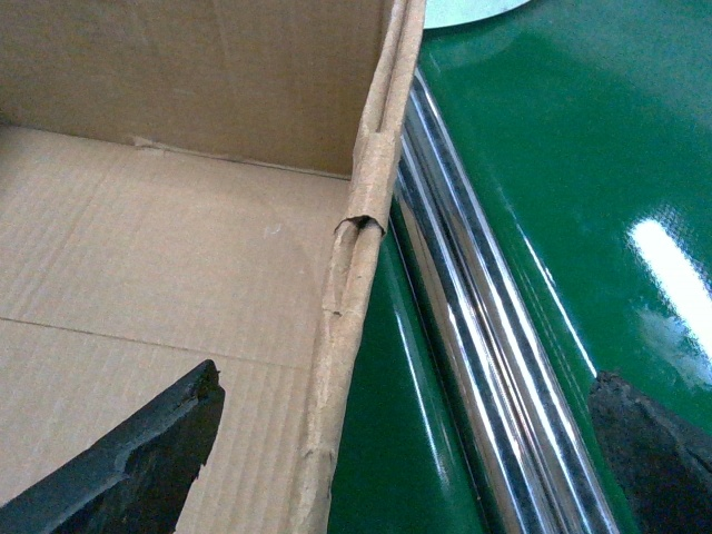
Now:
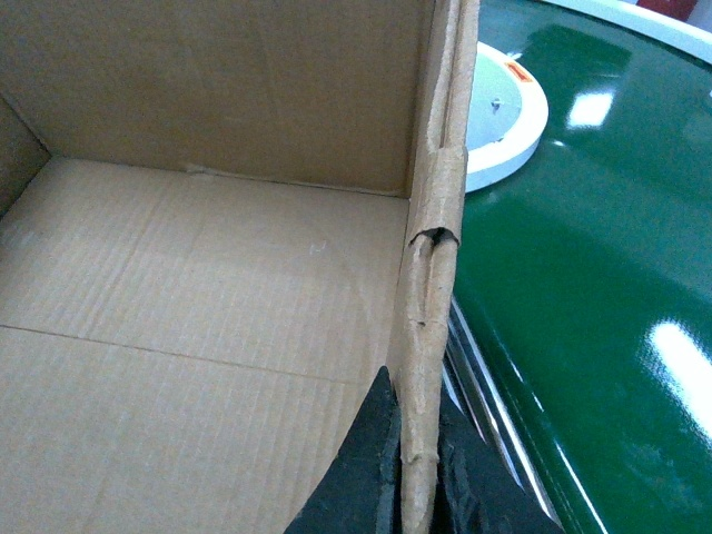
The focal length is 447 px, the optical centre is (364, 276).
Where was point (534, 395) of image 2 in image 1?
[554, 262]
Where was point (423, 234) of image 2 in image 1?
moved
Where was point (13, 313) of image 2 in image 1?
out of view
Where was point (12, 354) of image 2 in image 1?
out of view
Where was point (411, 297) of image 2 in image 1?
moved
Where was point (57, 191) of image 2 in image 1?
out of view
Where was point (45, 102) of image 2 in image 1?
out of view
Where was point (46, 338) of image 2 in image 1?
out of view
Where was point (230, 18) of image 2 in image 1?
out of view
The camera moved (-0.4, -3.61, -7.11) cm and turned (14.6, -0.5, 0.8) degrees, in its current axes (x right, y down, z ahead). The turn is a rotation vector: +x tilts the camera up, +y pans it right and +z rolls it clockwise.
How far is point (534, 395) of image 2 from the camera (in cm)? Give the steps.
Match in image 1: (554, 262)
Lens distortion: small
With the camera's turn undone = (554, 262) rotated by (-14.6, 0.5, -0.8) degrees = (564, 375)
Shift in x = 564 - 534 = 30 px
Pixels from centre = 564 - 364 = 200 px
Depth = (focal length · move right - pixels from centre · move ahead) / shift = (447 · (-0.4) - 200 · (-7.11)) / 30 = (-178.8 - (-1422)) / 30 = 1243.2 / 30 = 41.4 cm
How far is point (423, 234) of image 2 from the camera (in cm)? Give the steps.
Match in image 1: it moved, so can't triangulate
Depth ≈ 9.4 cm
